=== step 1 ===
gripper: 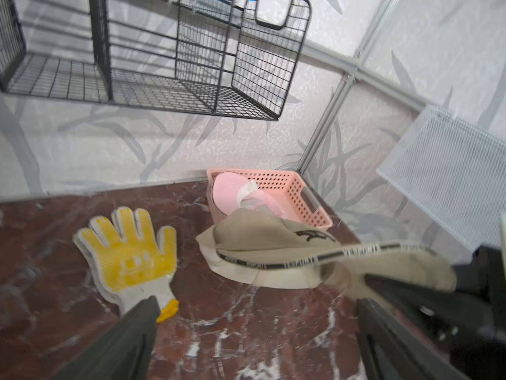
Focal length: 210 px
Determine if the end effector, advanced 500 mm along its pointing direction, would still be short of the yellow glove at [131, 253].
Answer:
nope
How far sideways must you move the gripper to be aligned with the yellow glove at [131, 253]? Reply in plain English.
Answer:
231 mm to the left or so.
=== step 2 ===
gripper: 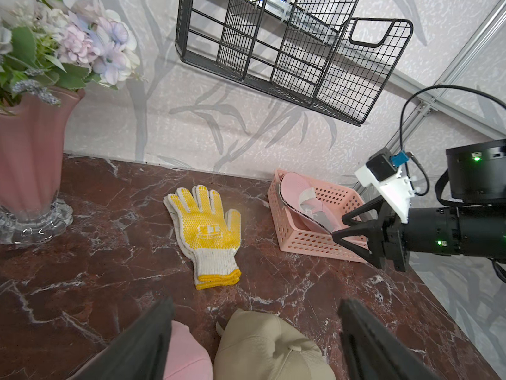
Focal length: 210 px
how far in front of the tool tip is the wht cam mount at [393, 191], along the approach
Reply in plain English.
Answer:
Around 184 mm to go.
